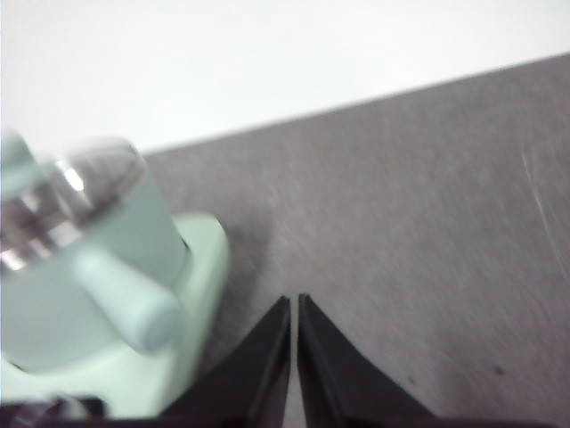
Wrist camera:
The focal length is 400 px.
In this photo, of pixel x=38, y=38 and the steamer at x=80, y=259, the more distant one is pixel x=38, y=38.
Between pixel x=539, y=86 and pixel x=56, y=226, the more distant from the lens is pixel x=539, y=86.
The camera depth at pixel x=353, y=298 is 32.6 cm.
From the lens, pixel x=272, y=71 is about 68.5 cm away.
The range from the camera to pixel x=76, y=27 is 67.6 cm.
The Euclidean distance from the steamer at x=80, y=259 to pixel x=76, y=27 measures 59.6 cm.
The camera depth at pixel x=220, y=117 is 73.6 cm.
